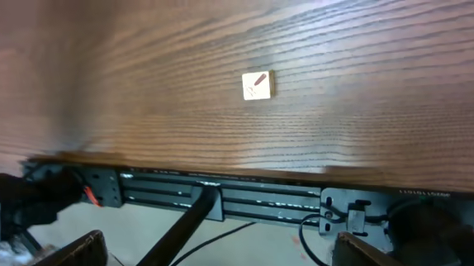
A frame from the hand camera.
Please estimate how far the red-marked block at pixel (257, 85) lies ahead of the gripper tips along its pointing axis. Approx. 230 millimetres.
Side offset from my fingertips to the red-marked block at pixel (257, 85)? About 42 millimetres right.
